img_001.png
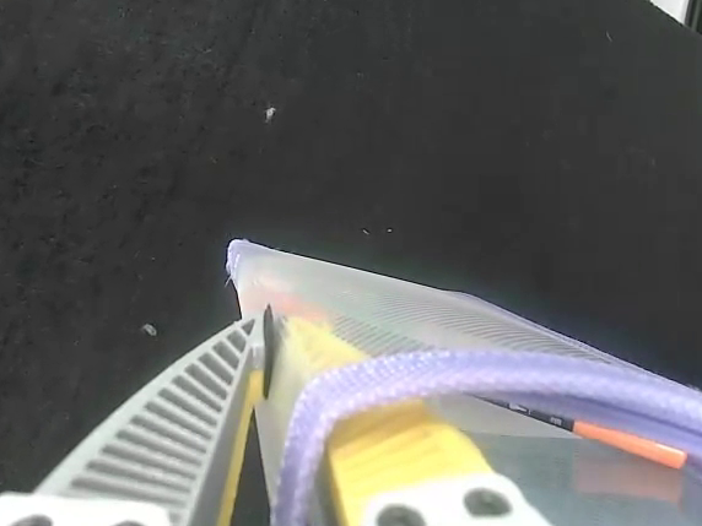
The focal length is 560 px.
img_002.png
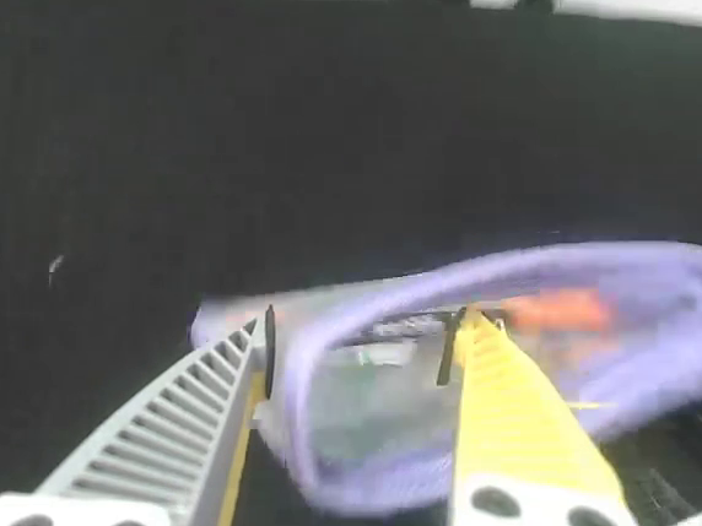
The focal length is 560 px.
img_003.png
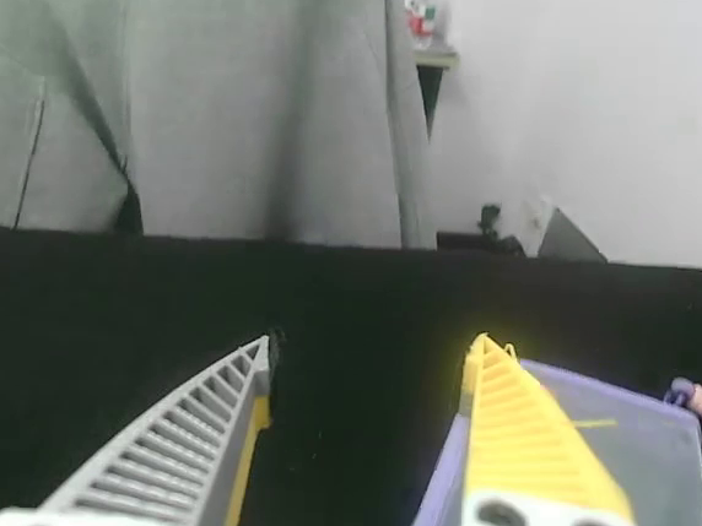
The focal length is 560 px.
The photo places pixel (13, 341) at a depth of 36 centimetres.
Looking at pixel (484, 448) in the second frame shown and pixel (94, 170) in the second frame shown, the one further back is pixel (94, 170) in the second frame shown.
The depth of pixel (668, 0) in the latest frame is 96 centimetres.
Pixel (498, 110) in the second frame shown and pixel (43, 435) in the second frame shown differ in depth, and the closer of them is pixel (43, 435) in the second frame shown.
